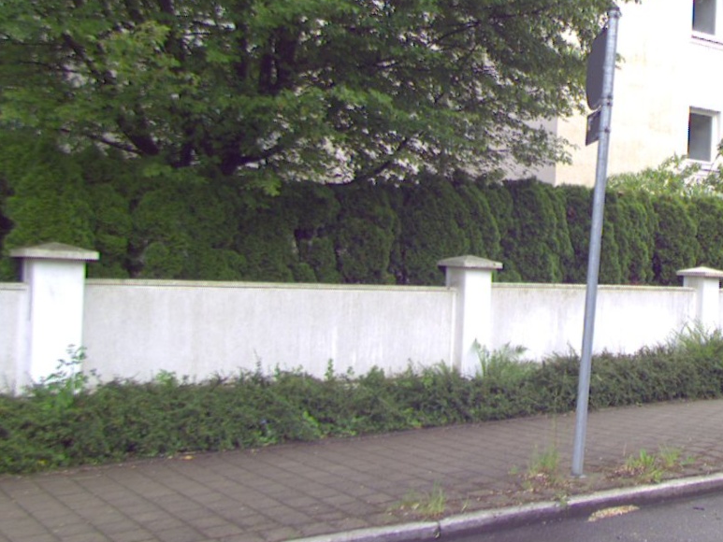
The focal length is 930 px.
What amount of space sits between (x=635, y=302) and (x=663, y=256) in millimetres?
1395

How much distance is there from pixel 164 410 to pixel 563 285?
4829 mm

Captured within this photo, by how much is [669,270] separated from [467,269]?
3.95 meters

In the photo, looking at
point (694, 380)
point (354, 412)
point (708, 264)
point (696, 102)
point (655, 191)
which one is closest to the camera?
point (354, 412)

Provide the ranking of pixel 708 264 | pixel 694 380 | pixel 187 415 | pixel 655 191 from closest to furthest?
pixel 187 415 → pixel 694 380 → pixel 708 264 → pixel 655 191

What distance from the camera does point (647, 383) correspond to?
9.79m

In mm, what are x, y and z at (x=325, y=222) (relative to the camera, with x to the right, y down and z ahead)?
(-317, -454, 9335)

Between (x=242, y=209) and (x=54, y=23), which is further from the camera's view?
(x=242, y=209)

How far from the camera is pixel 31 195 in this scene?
8.04 m

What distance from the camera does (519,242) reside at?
34.9 feet

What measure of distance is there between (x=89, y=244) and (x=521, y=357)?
14.6 ft

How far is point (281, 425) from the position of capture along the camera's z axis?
7.73 m

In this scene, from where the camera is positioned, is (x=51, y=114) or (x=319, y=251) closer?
(x=51, y=114)

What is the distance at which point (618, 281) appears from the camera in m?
11.1

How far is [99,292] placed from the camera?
7899mm

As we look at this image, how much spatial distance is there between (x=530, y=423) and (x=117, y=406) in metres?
3.45

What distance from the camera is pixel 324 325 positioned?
29.0 ft

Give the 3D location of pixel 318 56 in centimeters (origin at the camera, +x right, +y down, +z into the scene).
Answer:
(-35, -183, 848)

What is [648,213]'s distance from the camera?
11.9 metres

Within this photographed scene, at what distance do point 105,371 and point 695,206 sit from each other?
26.9 feet

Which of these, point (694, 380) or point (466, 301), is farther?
point (694, 380)

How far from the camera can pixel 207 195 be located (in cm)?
871

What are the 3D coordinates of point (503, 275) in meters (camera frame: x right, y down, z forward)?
(1.61, 0.05, 10.41)
